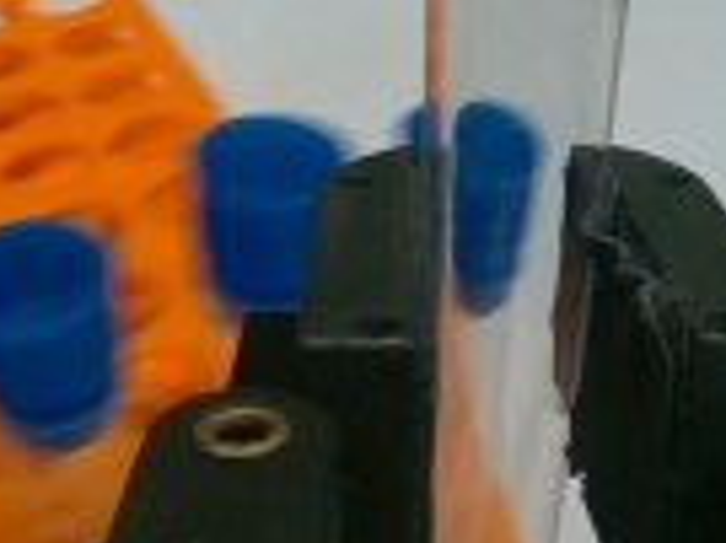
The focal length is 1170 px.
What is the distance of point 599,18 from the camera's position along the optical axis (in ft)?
0.232

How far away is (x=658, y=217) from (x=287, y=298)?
0.035m

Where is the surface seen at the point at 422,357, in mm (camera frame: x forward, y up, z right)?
(80, -6, 4)

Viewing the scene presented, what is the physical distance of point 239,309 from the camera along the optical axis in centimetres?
10.4

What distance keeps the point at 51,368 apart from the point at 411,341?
1.65 inches

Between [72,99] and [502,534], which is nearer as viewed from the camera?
[502,534]

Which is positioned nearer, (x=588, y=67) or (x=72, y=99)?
(x=588, y=67)

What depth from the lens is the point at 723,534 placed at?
0.258 feet

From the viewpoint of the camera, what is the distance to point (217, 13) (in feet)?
1.227

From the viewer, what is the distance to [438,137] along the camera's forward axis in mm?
77

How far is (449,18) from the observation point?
7.2cm

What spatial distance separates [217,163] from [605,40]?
0.048 m

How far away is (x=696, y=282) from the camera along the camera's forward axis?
7.9 centimetres

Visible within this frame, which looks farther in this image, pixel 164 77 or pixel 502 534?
pixel 164 77

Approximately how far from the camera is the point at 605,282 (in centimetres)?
8.5

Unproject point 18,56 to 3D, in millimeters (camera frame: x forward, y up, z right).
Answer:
(268, 50, -79)

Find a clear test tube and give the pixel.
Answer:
(518, 233)

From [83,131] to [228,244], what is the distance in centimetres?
14.2
